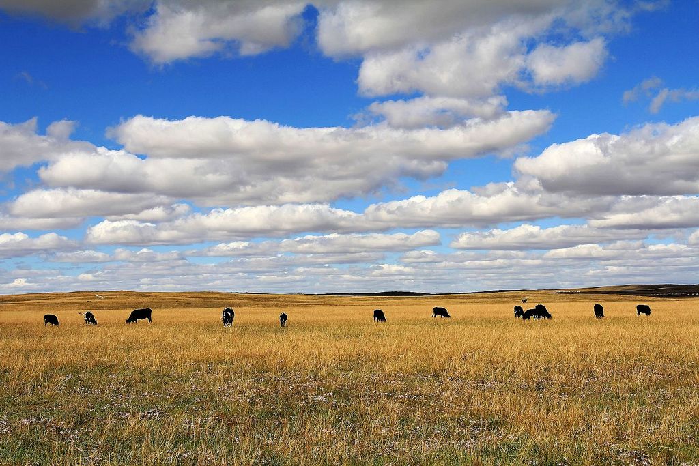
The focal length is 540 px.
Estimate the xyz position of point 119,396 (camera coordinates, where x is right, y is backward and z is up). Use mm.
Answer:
(-5187, -12180, -3688)

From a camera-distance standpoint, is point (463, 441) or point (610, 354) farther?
point (610, 354)

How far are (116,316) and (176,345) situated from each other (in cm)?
3386

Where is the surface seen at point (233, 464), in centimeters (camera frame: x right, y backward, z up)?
(-150, -700, -300)

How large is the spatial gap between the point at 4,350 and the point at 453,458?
1954cm

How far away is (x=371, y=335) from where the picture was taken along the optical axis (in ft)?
89.9

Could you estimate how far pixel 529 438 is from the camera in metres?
8.53

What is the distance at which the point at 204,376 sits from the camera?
1470 centimetres

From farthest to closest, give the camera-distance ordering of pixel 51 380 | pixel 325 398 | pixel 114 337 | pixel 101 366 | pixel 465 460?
pixel 114 337 → pixel 101 366 → pixel 51 380 → pixel 325 398 → pixel 465 460

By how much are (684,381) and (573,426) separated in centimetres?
667

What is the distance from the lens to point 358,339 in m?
24.4

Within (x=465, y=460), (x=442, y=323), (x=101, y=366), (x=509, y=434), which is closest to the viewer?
(x=465, y=460)

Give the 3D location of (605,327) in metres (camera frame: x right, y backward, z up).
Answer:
(14.40, -30.47, -5.34)

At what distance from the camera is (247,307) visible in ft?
252

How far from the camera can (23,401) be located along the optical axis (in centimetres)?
1185

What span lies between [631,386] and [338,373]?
290 inches

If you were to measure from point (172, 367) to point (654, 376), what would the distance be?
1354cm

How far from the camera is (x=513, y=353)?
1859cm

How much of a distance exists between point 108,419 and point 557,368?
12016 millimetres

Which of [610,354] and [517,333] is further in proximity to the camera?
[517,333]

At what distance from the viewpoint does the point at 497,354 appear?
733 inches

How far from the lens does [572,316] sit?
44.8m

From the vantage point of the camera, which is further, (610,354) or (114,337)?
(114,337)
